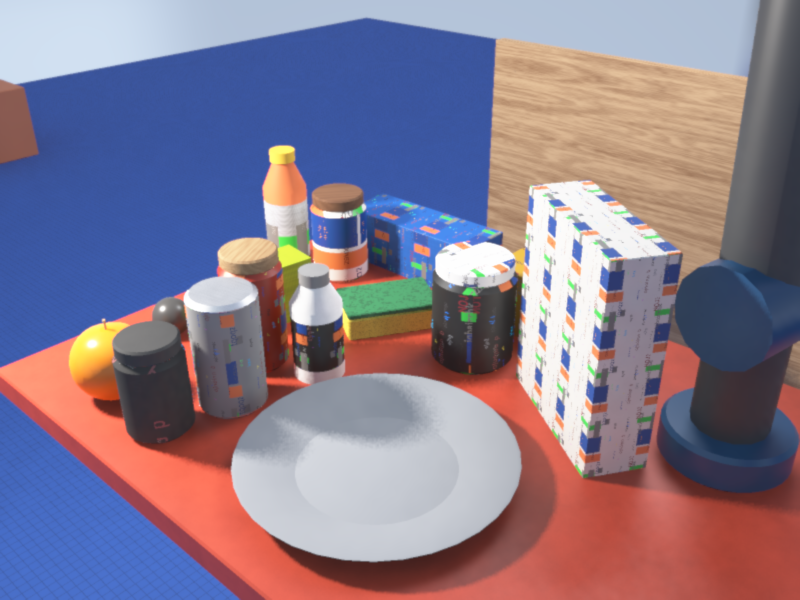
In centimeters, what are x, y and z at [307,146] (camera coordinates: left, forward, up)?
(43.5, 388.8, 72.2)

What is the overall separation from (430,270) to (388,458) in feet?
1.095

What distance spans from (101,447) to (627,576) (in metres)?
0.463

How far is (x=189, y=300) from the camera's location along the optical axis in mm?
734

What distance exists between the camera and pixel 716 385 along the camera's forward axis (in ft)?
2.222

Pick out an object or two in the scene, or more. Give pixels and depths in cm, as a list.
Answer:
- box (594,323): 64.6 cm
- bottle (317,326): 79.9 cm

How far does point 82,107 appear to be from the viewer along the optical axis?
14.771ft

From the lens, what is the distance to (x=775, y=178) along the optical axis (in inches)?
23.07

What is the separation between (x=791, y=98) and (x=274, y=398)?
20.38 inches

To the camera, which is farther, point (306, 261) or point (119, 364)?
point (306, 261)

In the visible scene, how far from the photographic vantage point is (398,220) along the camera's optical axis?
1026 mm

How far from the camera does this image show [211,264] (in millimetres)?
2780

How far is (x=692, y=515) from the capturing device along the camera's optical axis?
665 mm

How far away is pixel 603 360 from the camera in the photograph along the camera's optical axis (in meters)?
0.649

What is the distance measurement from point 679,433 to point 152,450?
18.18 inches

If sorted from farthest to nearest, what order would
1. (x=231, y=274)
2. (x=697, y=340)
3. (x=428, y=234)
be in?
(x=428, y=234) > (x=231, y=274) > (x=697, y=340)

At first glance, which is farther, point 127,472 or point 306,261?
point 306,261

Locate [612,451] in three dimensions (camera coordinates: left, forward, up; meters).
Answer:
(-0.179, 0.698, -0.128)
